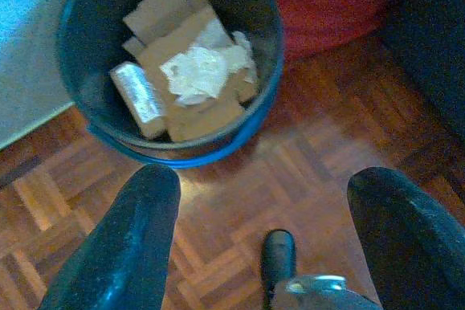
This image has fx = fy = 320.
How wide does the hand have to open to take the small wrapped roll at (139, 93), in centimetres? About 5.2 centimetres, judging by the image.
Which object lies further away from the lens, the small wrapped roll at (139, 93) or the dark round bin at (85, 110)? It's the small wrapped roll.
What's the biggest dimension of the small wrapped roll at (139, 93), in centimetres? Probably 12.9 centimetres.
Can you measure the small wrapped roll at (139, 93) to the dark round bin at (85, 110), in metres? Roughly 0.118 metres in a straight line.
